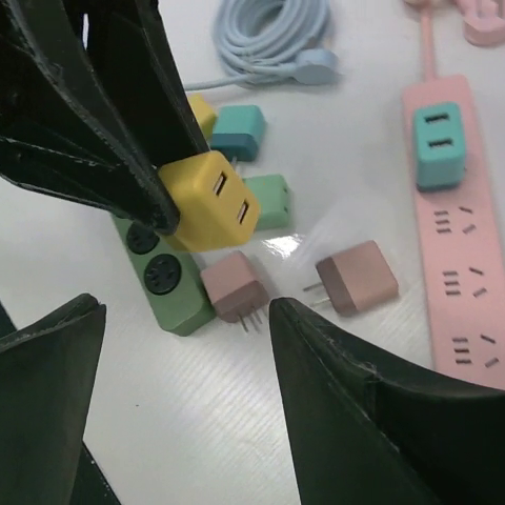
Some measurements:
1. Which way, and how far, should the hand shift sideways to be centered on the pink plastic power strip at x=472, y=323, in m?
right by 0.173 m
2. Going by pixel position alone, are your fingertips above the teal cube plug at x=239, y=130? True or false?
false
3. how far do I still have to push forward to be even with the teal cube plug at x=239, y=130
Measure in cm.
23.8 cm
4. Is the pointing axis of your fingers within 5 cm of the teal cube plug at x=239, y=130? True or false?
false
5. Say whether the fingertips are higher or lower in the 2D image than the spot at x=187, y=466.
higher
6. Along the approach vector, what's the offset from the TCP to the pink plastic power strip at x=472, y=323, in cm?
4.5 cm
